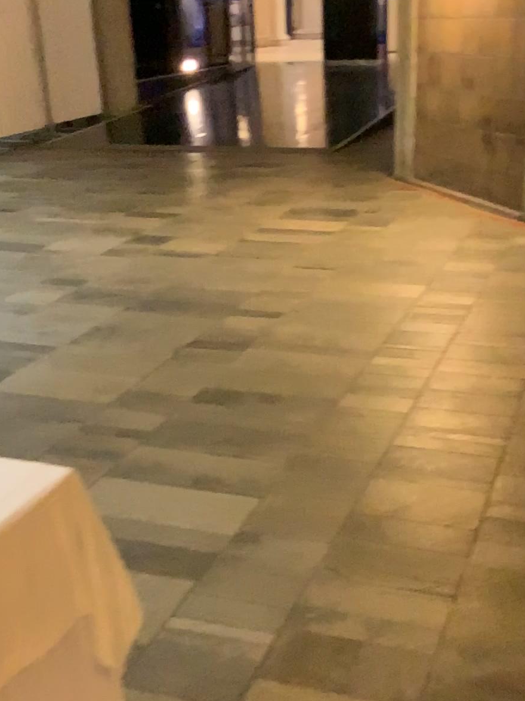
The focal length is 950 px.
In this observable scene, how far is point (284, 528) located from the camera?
2922mm

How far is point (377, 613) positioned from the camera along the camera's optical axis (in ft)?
8.15

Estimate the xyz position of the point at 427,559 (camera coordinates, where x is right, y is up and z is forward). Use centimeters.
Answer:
(48, -61, 273)

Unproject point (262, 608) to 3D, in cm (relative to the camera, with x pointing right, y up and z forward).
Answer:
(0, -70, 253)

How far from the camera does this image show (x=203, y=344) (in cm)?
453

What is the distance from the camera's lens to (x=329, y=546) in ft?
9.23

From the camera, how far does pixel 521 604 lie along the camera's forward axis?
2.49 m

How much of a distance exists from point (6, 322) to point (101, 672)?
131 inches

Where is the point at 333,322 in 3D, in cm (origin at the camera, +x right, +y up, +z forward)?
(36, 14, 474)

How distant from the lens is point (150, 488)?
322 cm

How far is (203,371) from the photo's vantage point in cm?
421

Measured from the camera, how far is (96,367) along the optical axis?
4321mm

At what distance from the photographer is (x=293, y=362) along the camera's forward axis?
426 centimetres
